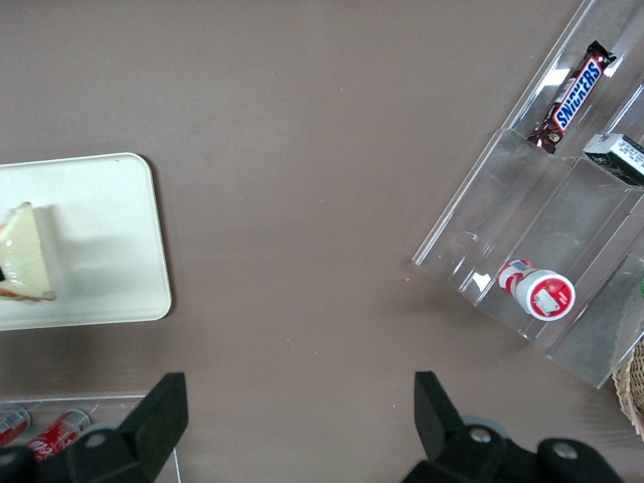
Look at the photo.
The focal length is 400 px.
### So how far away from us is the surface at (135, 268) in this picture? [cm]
62.2 cm

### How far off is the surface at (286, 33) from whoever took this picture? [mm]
552 mm

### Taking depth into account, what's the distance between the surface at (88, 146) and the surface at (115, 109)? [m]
0.071 m

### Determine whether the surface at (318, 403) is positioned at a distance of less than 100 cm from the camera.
Yes

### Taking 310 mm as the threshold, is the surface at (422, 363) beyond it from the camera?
Yes

